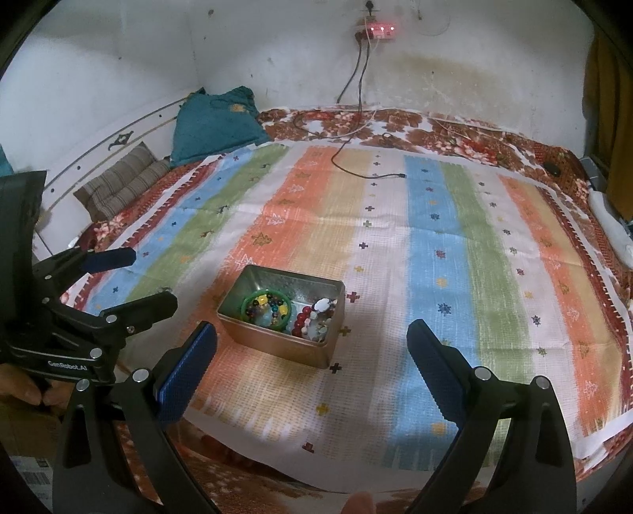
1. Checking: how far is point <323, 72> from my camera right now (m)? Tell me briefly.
Close to 0.867 m.
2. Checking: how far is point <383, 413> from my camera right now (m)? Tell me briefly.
Close to 0.225 m.
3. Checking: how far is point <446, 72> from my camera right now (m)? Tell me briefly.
Close to 0.686 m.
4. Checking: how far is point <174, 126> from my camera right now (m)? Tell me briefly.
Close to 0.935 m.
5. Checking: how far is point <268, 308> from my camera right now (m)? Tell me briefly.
Close to 0.347 m.
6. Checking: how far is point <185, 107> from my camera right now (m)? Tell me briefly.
Close to 0.924 m.
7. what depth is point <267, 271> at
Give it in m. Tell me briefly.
Somewhere near 0.329 m.
